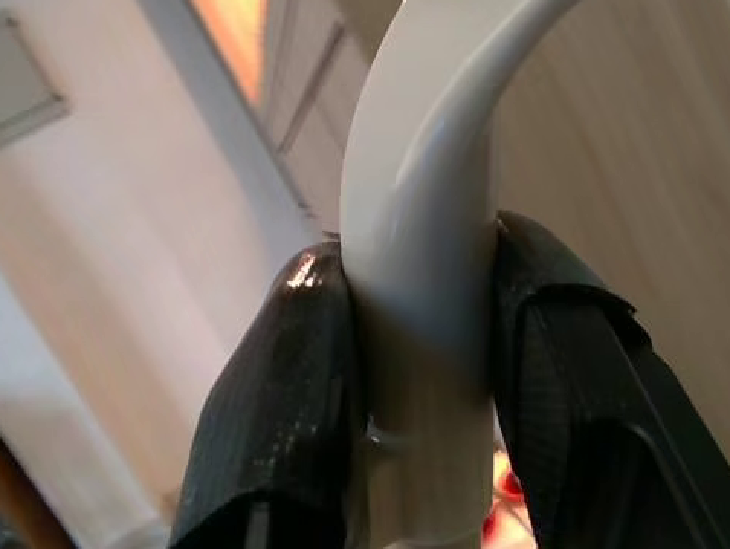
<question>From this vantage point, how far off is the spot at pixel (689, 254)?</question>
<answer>76.8 centimetres</answer>
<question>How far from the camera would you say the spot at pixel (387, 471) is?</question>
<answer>9.1 centimetres</answer>
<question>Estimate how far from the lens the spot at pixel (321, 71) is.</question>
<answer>92.2 centimetres</answer>
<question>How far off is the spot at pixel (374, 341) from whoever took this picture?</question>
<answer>7.9 centimetres</answer>
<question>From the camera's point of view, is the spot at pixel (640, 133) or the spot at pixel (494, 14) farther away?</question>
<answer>The spot at pixel (640, 133)</answer>
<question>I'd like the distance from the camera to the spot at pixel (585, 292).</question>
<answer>6.9 centimetres</answer>
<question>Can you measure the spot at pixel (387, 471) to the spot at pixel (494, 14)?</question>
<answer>6.3 centimetres</answer>
